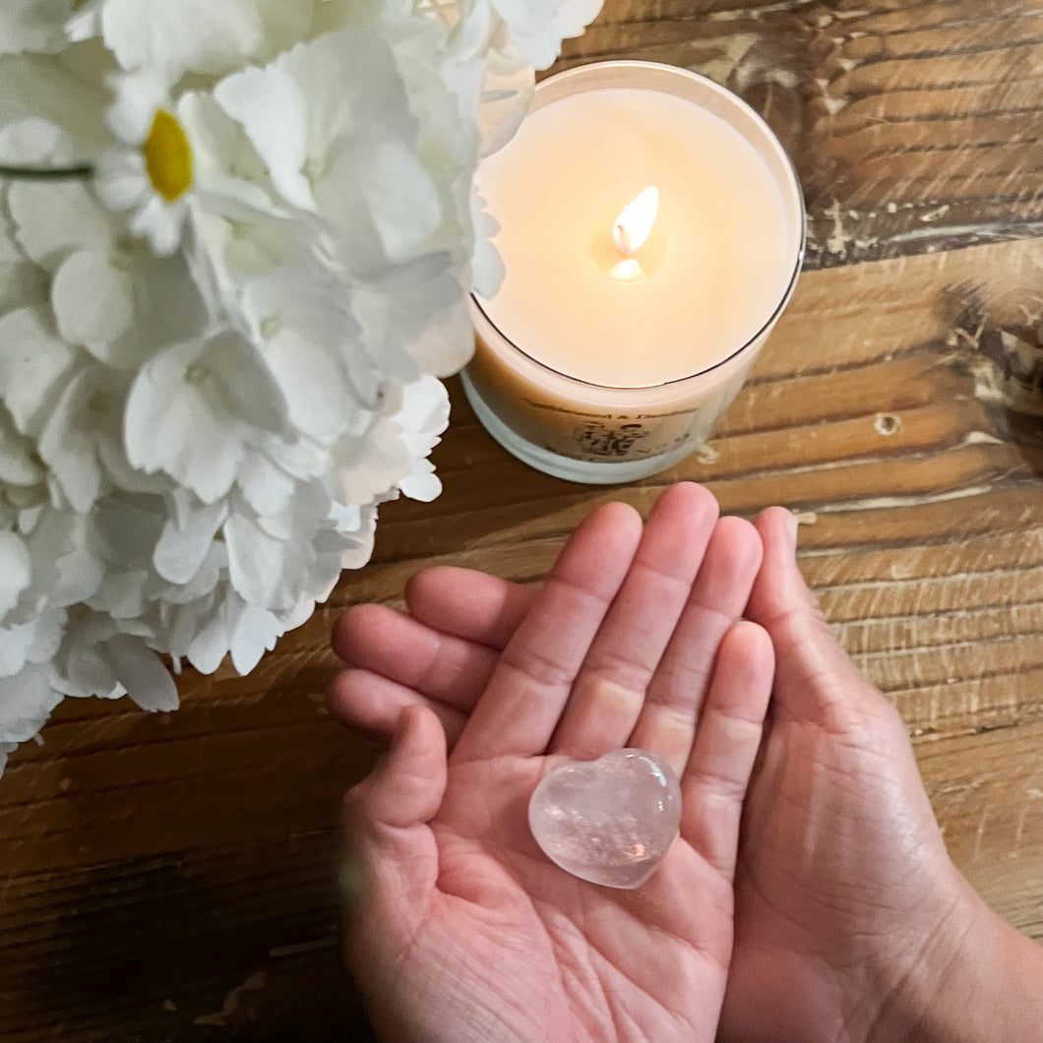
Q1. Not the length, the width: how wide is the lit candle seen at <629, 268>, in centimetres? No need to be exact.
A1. It's about 7 cm across.

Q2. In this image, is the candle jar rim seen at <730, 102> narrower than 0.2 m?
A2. Yes.

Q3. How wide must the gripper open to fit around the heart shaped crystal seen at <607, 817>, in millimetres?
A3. Maybe 38 mm.

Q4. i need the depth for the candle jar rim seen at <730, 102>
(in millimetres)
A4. Maybe 390 mm.

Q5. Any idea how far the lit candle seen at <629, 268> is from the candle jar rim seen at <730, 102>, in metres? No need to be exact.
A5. Looks like 0.05 m.

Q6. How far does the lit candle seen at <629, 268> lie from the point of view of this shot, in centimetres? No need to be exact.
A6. It's about 39 cm away.

